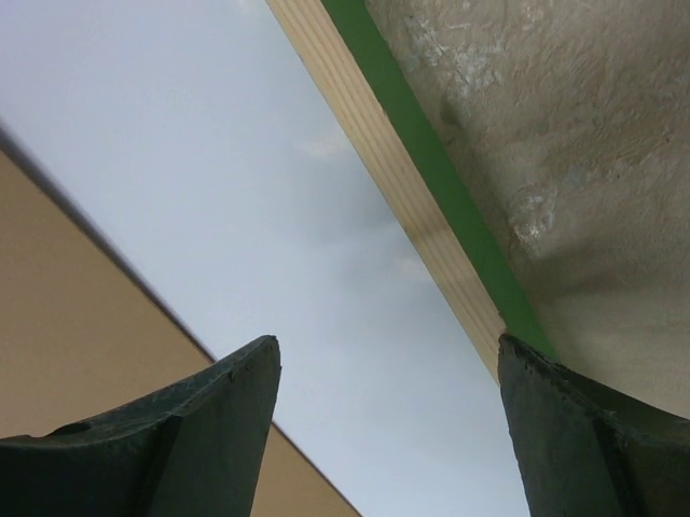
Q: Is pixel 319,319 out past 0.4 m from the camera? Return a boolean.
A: False
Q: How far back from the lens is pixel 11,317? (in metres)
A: 0.283 m.
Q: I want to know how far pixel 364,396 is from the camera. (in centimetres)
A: 23.1 cm.
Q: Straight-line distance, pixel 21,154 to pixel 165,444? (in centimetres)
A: 25.8 cm.
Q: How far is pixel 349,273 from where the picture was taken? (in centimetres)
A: 19.1 cm.
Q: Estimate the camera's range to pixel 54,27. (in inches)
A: 8.1 in.
